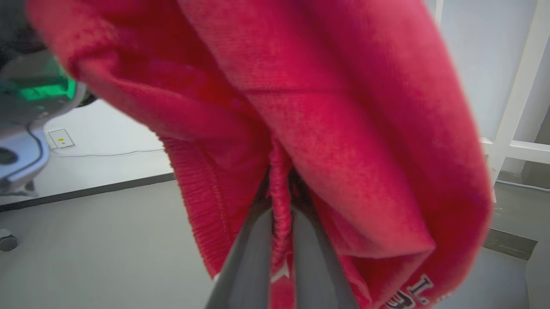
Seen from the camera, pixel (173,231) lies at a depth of 76.4 centimetres.
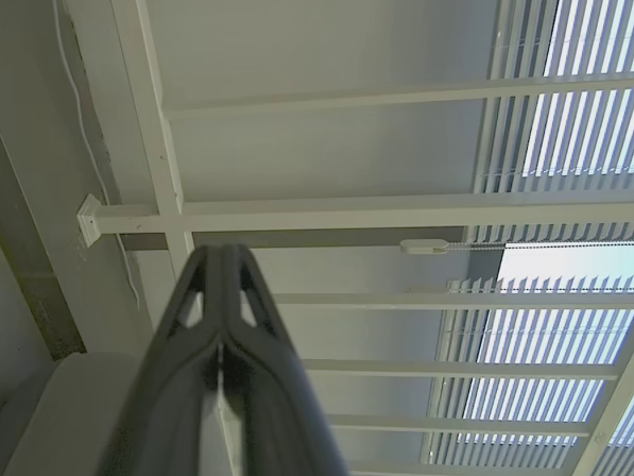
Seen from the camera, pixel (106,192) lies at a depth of 96.3 centimetres.
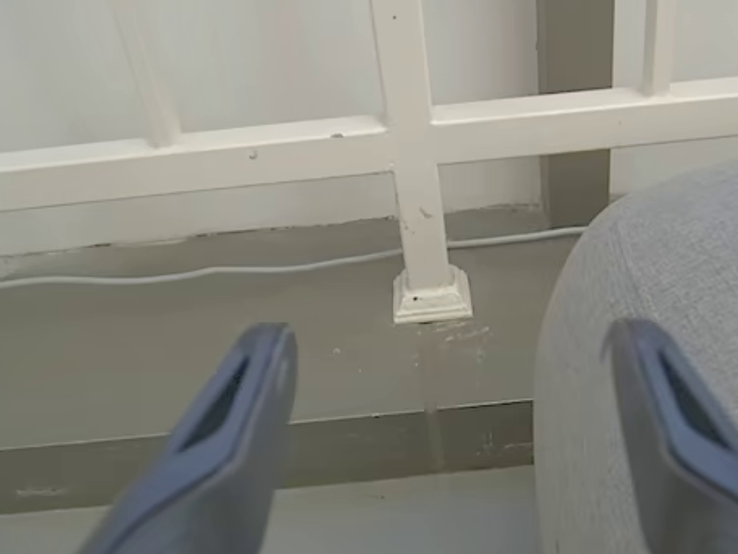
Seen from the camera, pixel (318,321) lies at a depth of 73.8 centimetres.
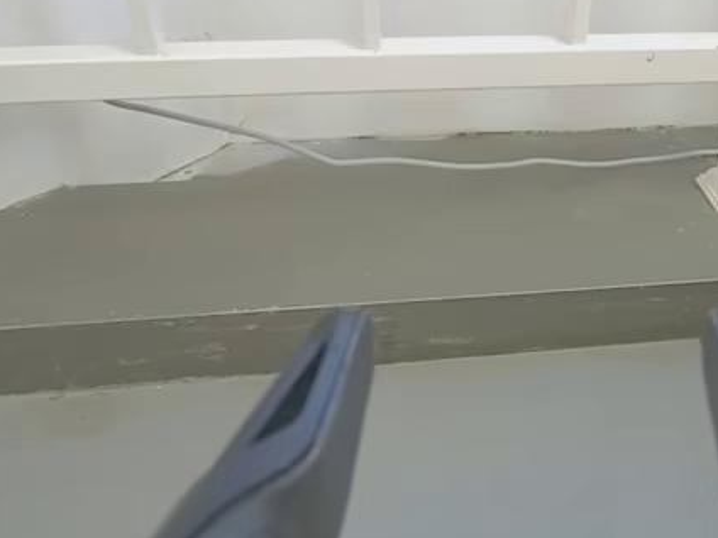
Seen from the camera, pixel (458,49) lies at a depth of 75.4 centimetres.
